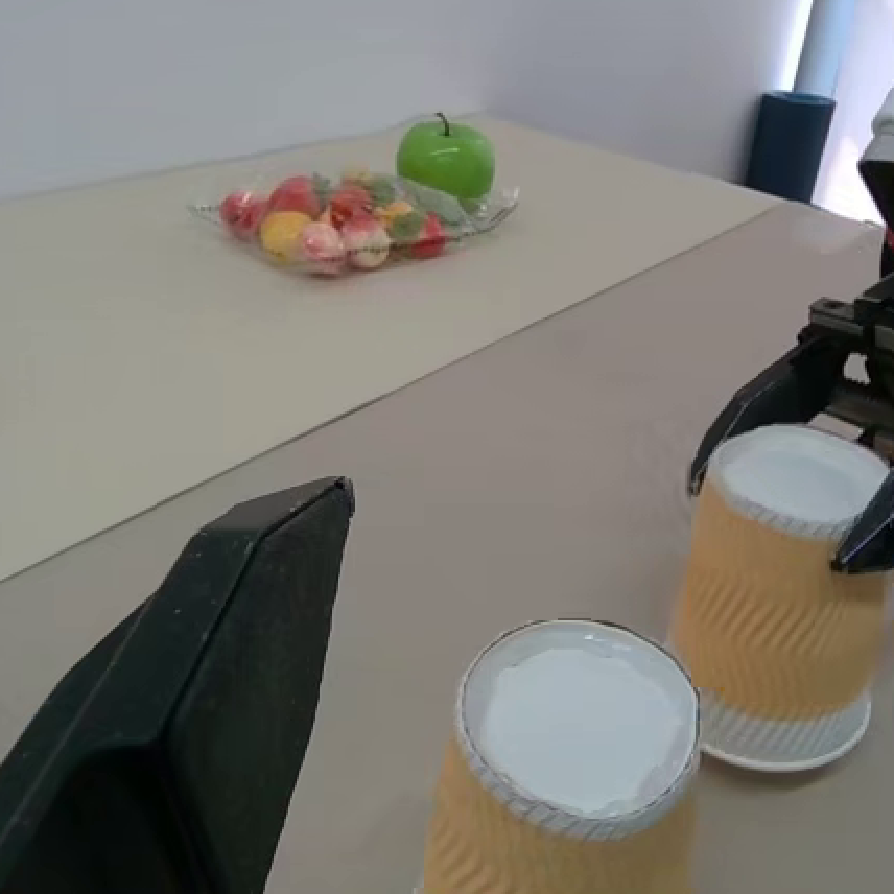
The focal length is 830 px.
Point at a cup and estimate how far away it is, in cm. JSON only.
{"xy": [560, 834], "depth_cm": 15.6}
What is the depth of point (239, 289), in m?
0.521
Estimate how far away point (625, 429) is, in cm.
42.8
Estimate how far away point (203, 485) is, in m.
0.355
